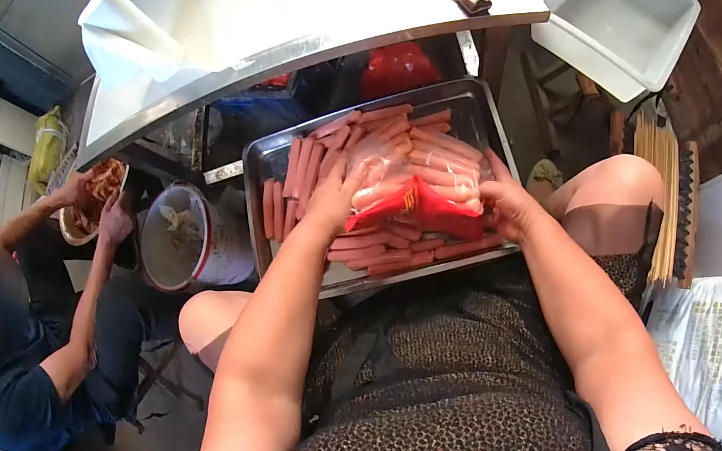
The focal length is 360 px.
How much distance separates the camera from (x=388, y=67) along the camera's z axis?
29.89 inches

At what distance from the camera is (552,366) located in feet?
1.210

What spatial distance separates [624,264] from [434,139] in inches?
12.71

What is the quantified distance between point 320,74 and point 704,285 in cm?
110.0

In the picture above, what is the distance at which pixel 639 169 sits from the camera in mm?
344

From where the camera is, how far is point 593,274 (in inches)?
12.82

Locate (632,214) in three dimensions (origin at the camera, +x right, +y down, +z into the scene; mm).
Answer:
(322, -16, 341)

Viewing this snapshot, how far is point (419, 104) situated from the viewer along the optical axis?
0.630m

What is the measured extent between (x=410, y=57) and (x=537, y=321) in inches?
24.22

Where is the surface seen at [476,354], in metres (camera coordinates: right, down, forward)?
(0.125, 0.145, 0.368)

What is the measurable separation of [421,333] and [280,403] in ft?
0.682

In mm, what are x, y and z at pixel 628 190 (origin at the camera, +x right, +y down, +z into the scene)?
(313, -45, 338)

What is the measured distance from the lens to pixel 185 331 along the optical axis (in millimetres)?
468

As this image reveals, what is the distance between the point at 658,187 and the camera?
1.090 ft

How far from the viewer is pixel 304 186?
2.140ft

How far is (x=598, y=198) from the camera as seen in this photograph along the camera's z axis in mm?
367

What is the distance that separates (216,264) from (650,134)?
99.9cm
